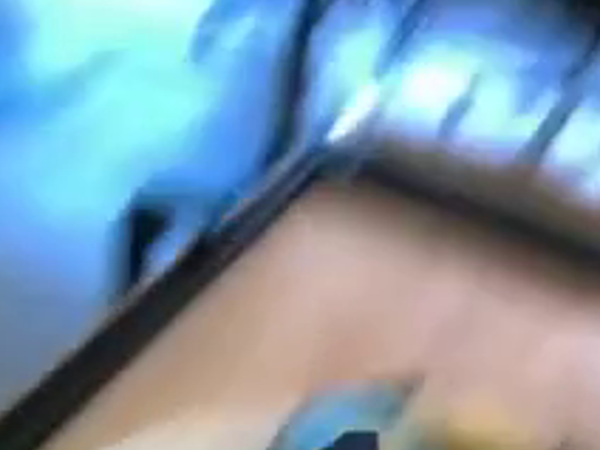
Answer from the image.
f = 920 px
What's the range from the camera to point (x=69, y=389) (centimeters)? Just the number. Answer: 51.1
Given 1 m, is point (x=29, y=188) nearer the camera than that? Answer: No
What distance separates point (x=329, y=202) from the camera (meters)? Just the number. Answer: 0.739
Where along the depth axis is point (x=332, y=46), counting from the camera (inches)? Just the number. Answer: 100.2
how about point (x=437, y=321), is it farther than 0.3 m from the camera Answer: Yes
